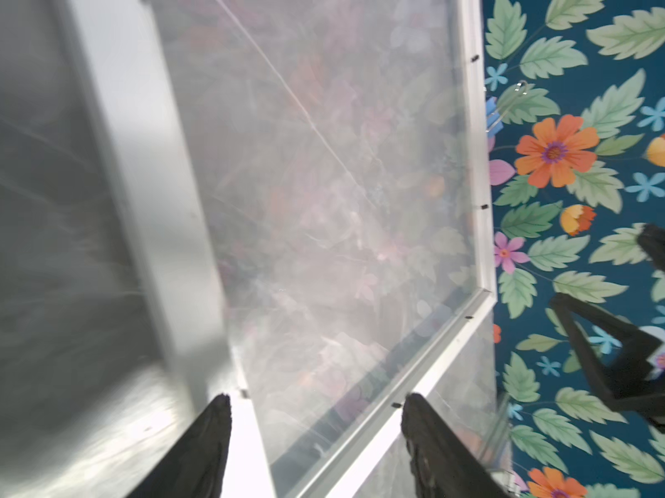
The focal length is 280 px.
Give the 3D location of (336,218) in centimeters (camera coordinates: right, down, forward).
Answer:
(0.2, -1.8, 18.2)

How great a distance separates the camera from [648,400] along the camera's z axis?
196mm

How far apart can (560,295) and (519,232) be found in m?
0.207

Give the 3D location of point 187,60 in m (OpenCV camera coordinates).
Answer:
(-0.062, -0.075, 0.116)

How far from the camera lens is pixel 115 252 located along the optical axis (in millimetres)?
99

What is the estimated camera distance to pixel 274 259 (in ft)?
0.485

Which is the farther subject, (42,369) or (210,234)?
(210,234)

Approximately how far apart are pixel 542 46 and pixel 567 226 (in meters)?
0.228

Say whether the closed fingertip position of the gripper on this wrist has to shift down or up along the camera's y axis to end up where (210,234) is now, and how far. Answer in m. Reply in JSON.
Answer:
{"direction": "up", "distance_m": 0.058}

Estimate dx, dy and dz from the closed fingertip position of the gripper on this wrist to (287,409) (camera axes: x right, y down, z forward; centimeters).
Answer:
(-2.1, 3.3, 6.1)

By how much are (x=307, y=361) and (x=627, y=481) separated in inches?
21.27

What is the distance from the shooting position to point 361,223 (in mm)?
200

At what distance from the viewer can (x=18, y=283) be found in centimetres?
8.2

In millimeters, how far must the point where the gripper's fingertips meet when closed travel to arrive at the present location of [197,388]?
56

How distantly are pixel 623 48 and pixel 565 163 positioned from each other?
12.2 centimetres

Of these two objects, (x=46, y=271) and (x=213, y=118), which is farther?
(x=213, y=118)

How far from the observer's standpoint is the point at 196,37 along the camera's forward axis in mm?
119

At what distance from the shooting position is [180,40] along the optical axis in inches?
4.51

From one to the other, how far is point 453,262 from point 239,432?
0.289m

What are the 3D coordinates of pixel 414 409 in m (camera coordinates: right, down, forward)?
(0.025, 0.047, 0.087)

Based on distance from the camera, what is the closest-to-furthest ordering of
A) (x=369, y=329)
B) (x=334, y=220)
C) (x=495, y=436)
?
(x=334, y=220)
(x=369, y=329)
(x=495, y=436)

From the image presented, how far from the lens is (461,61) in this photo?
0.300m

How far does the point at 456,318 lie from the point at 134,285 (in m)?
0.290

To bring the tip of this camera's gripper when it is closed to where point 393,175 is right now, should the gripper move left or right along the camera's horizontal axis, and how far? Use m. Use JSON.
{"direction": "right", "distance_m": 0.053}

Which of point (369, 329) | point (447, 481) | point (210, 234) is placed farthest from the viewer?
point (369, 329)

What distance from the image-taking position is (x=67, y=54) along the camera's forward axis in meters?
0.090

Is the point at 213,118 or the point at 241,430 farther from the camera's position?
the point at 213,118
